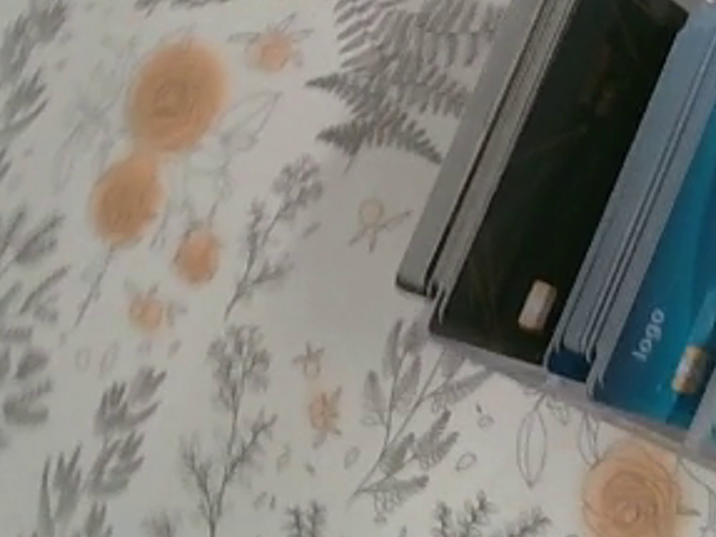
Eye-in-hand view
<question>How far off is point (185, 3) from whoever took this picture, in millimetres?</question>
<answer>353 millimetres</answer>
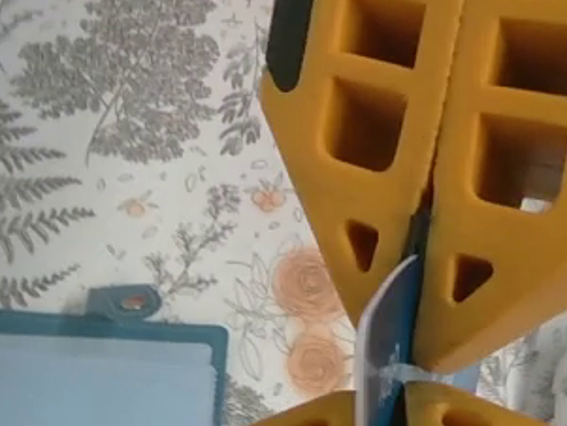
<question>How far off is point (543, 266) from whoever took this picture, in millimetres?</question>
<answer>82 millimetres</answer>
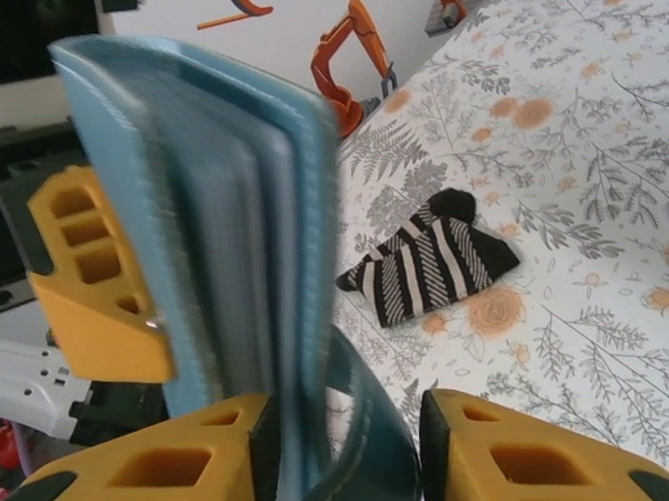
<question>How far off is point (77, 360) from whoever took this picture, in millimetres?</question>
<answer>135 millimetres</answer>
